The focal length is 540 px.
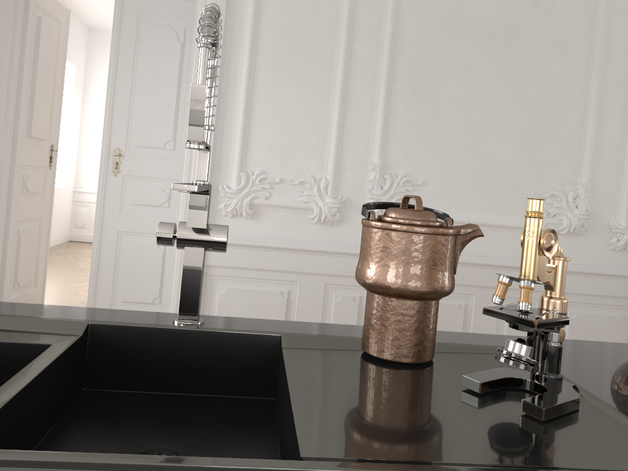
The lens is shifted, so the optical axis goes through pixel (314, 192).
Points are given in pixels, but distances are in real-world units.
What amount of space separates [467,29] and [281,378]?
3.14 meters

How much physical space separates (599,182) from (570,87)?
67 cm

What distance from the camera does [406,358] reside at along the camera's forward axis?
35.5 inches

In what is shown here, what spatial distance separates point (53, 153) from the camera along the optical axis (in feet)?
14.3

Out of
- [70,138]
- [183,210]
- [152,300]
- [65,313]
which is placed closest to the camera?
[65,313]

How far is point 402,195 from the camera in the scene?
347cm

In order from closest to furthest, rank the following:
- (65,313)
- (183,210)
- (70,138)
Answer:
(65,313) → (183,210) → (70,138)

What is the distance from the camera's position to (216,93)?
10.9 feet

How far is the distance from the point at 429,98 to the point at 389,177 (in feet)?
1.91

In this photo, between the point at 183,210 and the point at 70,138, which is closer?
the point at 183,210

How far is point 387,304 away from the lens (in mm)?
911

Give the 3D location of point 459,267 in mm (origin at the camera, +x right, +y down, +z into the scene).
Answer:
(948, 492, 3528)

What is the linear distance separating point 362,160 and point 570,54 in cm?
158

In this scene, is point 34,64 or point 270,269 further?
point 34,64

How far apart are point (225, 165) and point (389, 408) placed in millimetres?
2765

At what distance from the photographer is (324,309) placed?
3.45 metres

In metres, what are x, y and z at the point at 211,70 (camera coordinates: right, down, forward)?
(-0.19, -0.23, 1.02)

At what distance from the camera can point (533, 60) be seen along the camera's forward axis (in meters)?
3.58

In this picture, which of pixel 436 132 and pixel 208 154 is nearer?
pixel 208 154

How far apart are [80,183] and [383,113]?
631 cm

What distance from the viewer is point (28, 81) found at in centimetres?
386

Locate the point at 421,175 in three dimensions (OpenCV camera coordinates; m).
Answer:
(0.69, -0.11, 3.51)

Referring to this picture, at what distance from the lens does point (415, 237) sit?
881 millimetres
